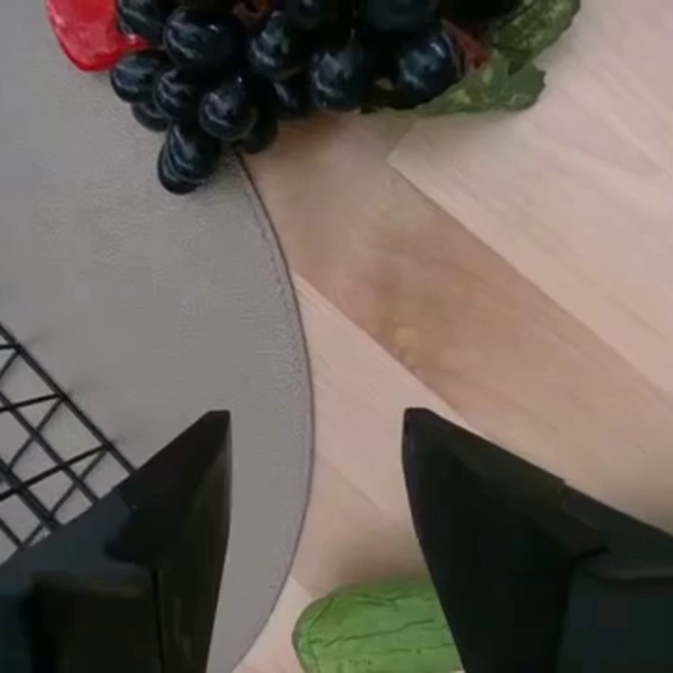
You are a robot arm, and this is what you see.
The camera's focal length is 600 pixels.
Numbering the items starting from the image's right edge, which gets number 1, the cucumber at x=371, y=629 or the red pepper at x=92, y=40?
the cucumber
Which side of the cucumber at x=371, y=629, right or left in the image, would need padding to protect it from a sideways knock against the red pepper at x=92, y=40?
left
